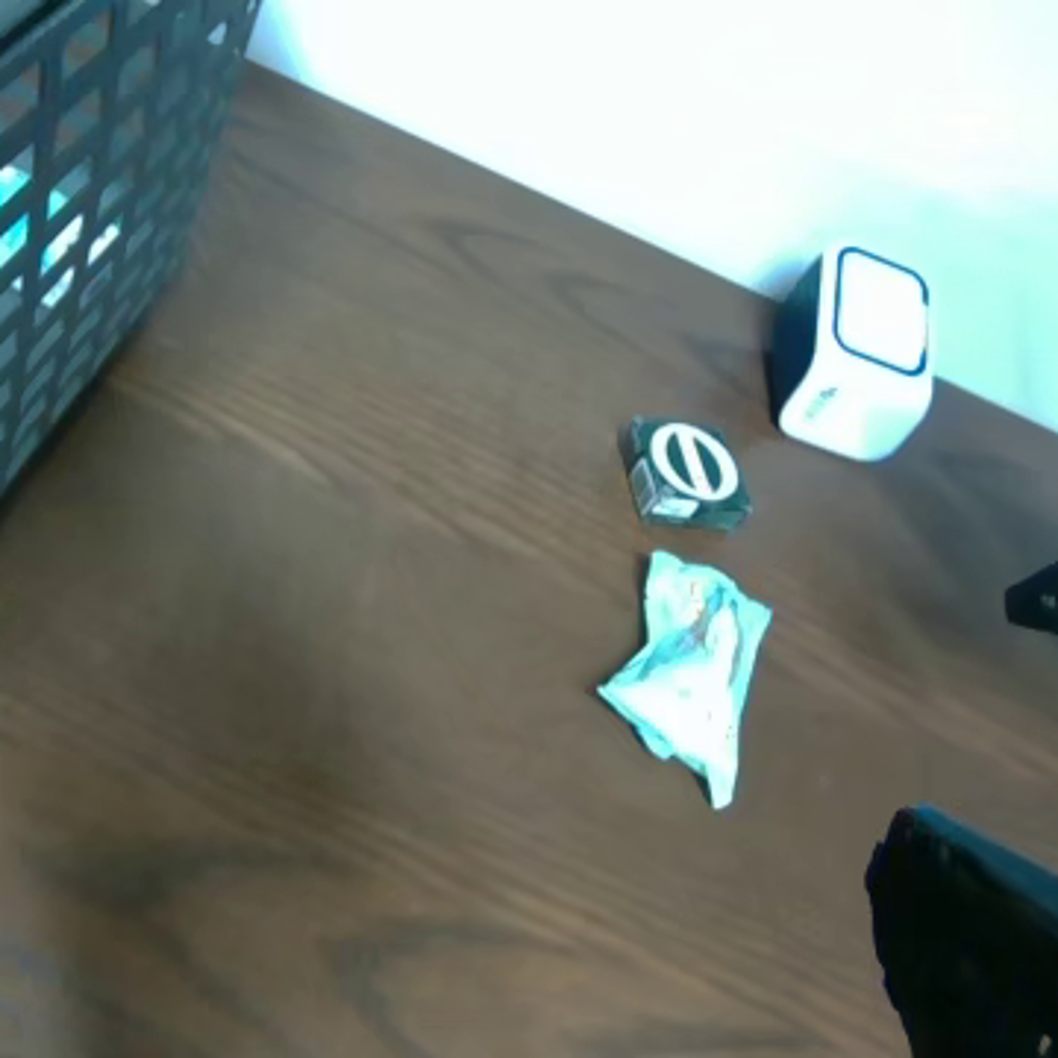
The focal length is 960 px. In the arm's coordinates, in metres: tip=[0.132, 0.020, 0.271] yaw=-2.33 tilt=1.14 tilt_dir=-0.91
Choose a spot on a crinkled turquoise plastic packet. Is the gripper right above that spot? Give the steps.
Crinkled turquoise plastic packet: pixel (674, 692)
Spot straight below the gripper: below the picture
Error right in the picture ≈ 0.217 m
Error up in the picture ≈ 0.181 m
Picture right, in the arm's axes = (cos(yaw), sin(yaw)) = (cos(-2.33), sin(-2.33)) = (-0.688, -0.725)
Picture up, in the arm's axes = (-sin(yaw), cos(yaw)) = (0.725, -0.688)
Move = error right · picture right + error up · picture up = 0.217 · (-0.688, -0.725) + 0.181 · (0.725, -0.688) = (-0.018, -0.282) m
New position = tip + move = (0.132, 0.020) + (-0.018, -0.282) = (0.114, -0.262) m
Distance to move = √((-0.018)² + (-0.282)²) = 0.283 m
Lined up (within 0.02 m)? 0.283 ≥ 0.02, so no
